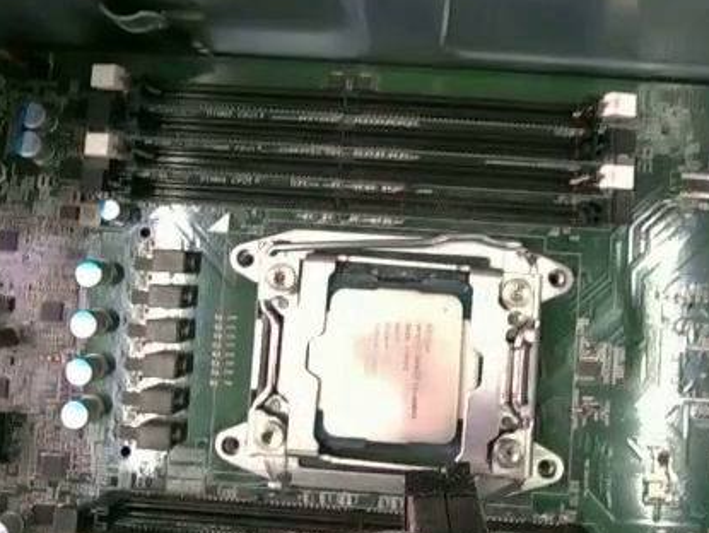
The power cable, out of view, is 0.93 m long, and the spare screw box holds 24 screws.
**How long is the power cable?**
0.93 m

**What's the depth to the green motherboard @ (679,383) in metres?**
0.197 meters

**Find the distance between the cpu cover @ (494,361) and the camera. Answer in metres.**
0.195 meters

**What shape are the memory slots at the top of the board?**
Long and narrow

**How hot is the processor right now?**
Can't tell from a photo

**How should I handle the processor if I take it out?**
Hold it by its edges and avoid touching the contacts underneath.

